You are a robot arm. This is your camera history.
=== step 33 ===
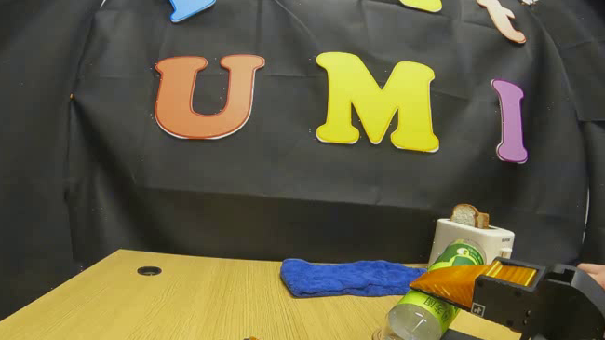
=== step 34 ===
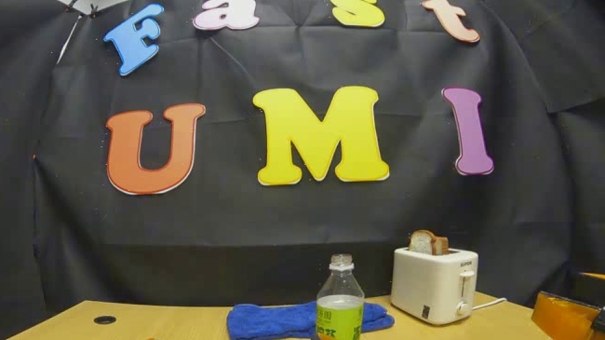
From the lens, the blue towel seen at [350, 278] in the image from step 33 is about 57.7 centimeters away.
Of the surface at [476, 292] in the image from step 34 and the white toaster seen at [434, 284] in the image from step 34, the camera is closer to the white toaster seen at [434, 284] in the image from step 34.
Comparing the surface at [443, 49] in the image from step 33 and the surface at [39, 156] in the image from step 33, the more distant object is the surface at [443, 49] in the image from step 33.
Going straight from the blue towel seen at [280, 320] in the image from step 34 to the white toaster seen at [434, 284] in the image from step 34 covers 32.2 centimeters.
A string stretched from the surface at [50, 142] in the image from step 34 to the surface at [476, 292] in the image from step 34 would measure 142.4 centimeters.
